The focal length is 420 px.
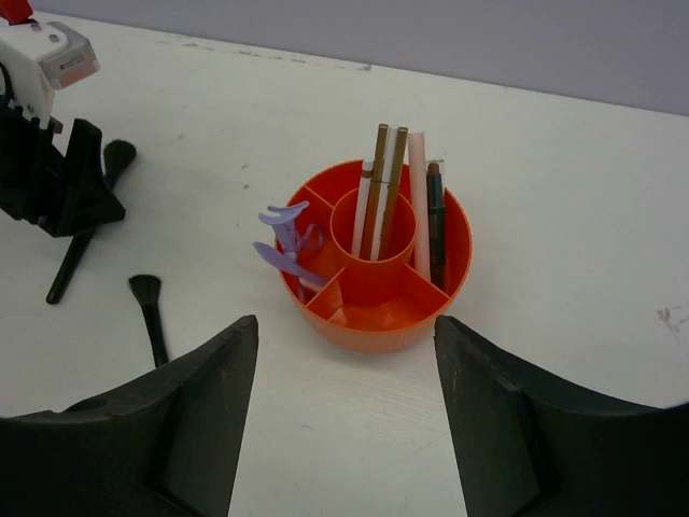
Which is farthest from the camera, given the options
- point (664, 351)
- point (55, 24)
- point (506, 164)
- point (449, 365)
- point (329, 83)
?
point (329, 83)

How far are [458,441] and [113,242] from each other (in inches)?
16.46

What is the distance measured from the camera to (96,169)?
0.360m

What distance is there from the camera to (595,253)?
0.411m

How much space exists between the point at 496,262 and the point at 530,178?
109 mm

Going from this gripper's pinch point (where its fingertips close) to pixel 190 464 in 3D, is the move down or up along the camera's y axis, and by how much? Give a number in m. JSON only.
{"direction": "down", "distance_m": 0.018}

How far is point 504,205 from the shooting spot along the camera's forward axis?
0.435 m

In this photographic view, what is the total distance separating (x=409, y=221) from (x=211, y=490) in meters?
0.237

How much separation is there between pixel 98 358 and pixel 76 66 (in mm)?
244

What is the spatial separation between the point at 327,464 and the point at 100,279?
0.917ft

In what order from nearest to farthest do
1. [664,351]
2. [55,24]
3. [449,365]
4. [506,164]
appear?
1. [449,365]
2. [55,24]
3. [664,351]
4. [506,164]

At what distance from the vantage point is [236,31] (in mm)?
530

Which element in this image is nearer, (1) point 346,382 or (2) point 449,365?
(2) point 449,365

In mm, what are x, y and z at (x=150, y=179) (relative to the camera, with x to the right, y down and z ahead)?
(-218, -89, 460)

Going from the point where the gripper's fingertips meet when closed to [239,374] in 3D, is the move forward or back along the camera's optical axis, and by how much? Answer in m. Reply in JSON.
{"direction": "back", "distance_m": 0.026}

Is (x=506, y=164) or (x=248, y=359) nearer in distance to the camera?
(x=248, y=359)

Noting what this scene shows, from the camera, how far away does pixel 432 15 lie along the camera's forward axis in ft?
1.475

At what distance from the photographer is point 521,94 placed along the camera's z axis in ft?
1.626

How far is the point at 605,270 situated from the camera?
40.3cm

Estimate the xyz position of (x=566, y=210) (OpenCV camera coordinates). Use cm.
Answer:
(22.2, -5.2, 43.1)

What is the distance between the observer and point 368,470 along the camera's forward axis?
339mm

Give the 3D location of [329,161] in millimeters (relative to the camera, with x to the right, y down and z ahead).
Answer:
(-22, -109, 463)

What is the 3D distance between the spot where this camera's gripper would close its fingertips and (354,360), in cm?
23.5

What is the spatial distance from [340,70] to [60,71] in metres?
0.310

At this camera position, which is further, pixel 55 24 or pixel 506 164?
pixel 506 164

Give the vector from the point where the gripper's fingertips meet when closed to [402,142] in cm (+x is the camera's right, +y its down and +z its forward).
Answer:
(3.6, -10.1, 13.1)

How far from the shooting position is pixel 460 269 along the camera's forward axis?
0.320 metres
